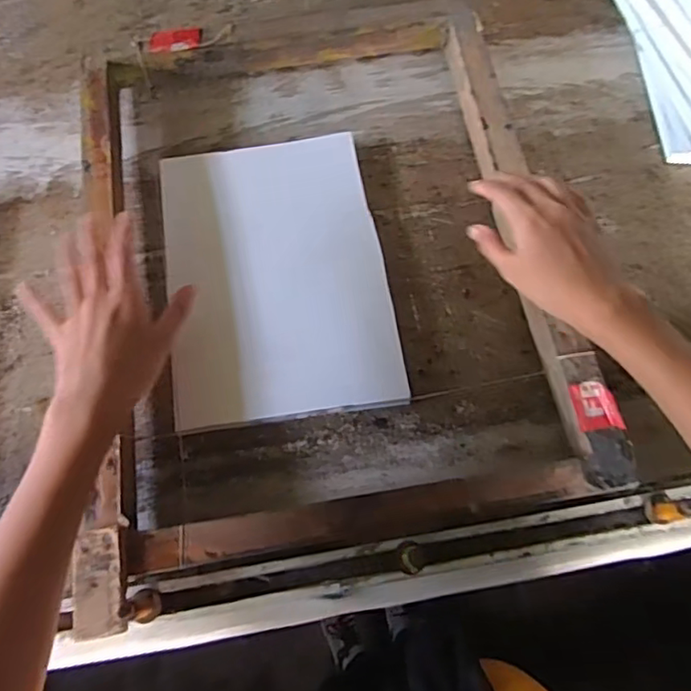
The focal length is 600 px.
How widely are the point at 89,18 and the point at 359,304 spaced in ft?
1.534

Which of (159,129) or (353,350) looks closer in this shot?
(353,350)

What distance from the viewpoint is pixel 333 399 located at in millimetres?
506

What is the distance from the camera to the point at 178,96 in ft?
2.031

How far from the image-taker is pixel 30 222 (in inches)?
22.51

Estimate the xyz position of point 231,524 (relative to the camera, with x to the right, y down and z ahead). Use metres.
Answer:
(-0.084, 0.128, 0.437)

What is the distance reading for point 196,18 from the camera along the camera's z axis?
25.89 inches

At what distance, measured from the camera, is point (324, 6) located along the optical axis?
66.1 cm

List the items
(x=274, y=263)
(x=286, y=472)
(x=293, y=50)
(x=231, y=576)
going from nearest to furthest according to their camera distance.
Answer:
(x=231, y=576), (x=286, y=472), (x=274, y=263), (x=293, y=50)

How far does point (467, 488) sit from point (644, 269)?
0.940 ft

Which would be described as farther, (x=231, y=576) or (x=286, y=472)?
(x=286, y=472)

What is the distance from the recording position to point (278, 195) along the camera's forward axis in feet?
1.869

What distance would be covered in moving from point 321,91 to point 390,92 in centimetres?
7.3

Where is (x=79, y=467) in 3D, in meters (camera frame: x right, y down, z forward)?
(-0.161, 0.073, 0.361)

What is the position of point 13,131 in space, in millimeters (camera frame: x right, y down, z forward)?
(-347, -224, 603)

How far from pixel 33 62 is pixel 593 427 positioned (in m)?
0.670

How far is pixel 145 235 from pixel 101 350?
212 millimetres

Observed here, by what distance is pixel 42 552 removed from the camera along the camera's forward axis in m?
0.344

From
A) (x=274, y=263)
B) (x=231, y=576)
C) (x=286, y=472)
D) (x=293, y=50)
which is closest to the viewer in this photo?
(x=231, y=576)

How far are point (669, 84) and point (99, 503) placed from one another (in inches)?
24.94

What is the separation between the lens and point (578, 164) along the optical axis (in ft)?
1.963

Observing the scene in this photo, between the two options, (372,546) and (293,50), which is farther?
(293,50)

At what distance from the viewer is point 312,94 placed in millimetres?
624
